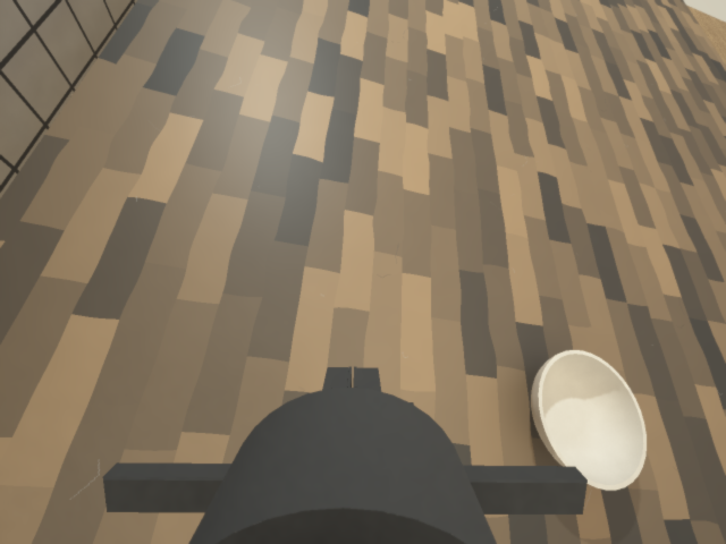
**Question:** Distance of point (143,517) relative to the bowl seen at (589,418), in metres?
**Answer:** About 0.325 metres apart.

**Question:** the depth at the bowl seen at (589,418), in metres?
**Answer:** It's 0.256 metres away.

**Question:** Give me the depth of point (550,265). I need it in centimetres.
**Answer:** Looks like 31.7 centimetres.

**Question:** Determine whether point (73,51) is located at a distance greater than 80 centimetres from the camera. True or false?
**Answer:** false

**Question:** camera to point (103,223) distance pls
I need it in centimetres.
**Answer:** Looks like 22.4 centimetres.

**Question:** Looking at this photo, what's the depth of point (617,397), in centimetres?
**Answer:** I'd estimate 25.2 centimetres.

